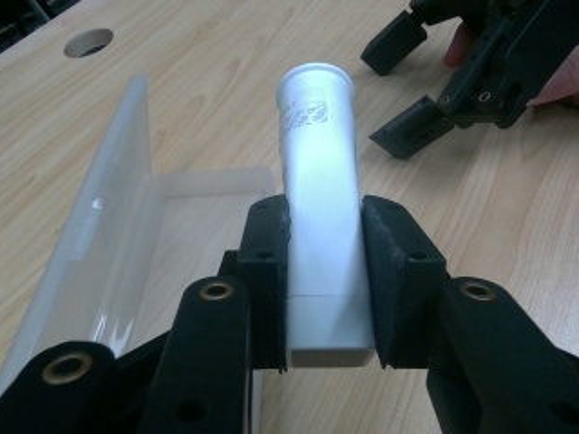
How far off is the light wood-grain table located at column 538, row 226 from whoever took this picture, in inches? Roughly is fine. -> 8
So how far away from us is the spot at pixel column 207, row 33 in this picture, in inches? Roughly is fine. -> 14
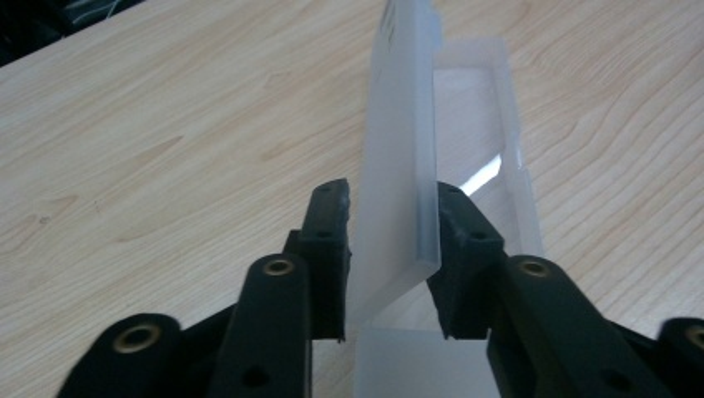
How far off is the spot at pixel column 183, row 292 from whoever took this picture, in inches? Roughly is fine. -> 7
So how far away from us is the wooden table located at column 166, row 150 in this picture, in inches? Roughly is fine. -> 9
